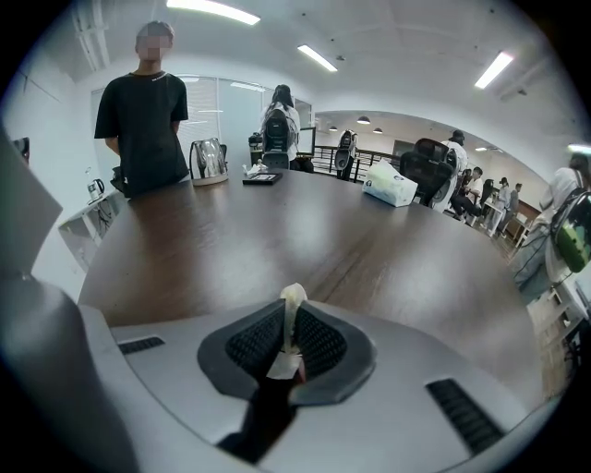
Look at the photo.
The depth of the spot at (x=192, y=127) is 5.8 ft.
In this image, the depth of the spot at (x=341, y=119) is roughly 13.8 ft.
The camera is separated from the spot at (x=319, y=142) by 15.1 ft.
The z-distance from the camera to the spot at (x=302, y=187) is 1.4 ft.
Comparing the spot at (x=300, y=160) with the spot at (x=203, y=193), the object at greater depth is the spot at (x=300, y=160).
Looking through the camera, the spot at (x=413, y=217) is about 0.9 ft away.
